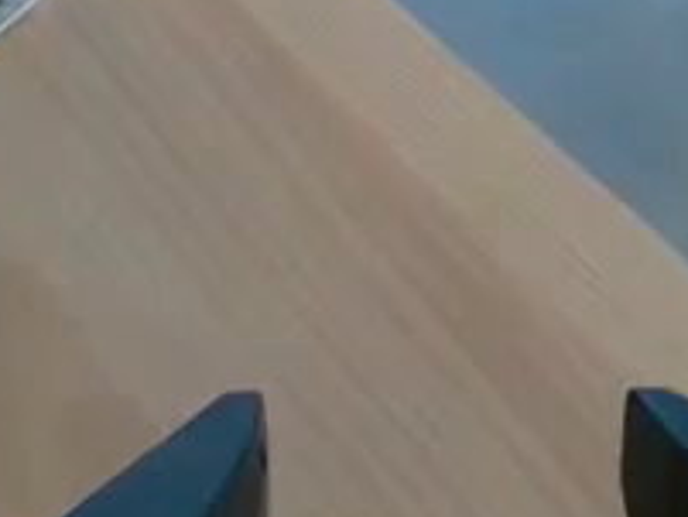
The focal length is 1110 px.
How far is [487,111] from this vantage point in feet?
0.908

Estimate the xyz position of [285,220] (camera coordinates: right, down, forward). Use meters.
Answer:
(-0.014, -0.009, 0.264)

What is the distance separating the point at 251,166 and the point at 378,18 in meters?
0.056

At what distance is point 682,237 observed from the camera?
54.20 inches

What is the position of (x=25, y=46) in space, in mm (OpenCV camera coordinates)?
(-84, -56, 291)

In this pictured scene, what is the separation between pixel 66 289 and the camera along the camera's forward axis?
256 mm

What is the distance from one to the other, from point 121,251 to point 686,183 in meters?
1.259

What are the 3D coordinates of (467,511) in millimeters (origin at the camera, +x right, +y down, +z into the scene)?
(26, 52, 230)

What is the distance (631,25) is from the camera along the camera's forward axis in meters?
1.543

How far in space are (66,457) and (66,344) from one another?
26mm

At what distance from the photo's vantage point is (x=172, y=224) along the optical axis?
26.4 cm

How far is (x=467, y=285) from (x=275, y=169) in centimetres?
5.5

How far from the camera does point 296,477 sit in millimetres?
234

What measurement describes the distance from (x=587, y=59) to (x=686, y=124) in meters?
0.164

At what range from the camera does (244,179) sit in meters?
0.269

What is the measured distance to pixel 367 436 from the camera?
0.238 meters

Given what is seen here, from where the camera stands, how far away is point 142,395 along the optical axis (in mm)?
244
